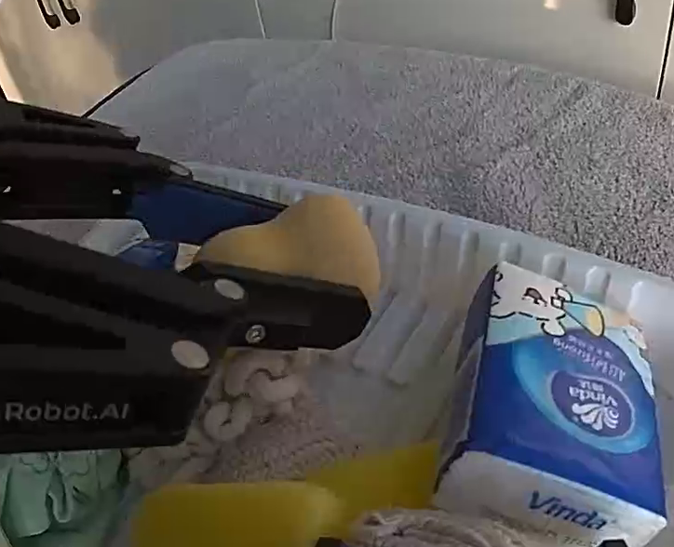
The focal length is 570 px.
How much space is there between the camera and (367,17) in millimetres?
483

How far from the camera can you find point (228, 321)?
11.8 cm

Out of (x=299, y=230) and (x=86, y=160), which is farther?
(x=299, y=230)

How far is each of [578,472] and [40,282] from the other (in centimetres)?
11.5

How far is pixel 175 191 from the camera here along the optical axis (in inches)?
6.37

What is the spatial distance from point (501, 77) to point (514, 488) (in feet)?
0.958

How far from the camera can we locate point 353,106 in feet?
1.110

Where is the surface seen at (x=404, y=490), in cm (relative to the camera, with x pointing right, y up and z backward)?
(1.5, -5.2, -12.9)

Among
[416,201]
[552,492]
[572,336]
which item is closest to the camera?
[552,492]

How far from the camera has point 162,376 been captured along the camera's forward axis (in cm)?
9.2

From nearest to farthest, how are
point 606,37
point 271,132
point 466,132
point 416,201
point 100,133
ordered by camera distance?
point 100,133
point 416,201
point 466,132
point 271,132
point 606,37

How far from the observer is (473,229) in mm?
193

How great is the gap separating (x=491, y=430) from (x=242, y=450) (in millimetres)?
93

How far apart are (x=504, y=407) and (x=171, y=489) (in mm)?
81

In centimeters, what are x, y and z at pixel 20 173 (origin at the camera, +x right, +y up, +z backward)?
(-8.6, 3.1, -13.6)

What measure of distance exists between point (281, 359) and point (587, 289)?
0.100 m

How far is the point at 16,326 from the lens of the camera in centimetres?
8.6

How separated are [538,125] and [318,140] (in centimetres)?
11.9

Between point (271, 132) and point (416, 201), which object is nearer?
point (416, 201)

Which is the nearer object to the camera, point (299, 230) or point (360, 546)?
point (360, 546)

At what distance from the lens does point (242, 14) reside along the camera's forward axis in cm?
55.9

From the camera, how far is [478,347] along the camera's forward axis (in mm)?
137

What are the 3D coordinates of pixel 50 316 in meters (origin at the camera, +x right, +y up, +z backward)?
(-0.049, -0.004, -0.088)
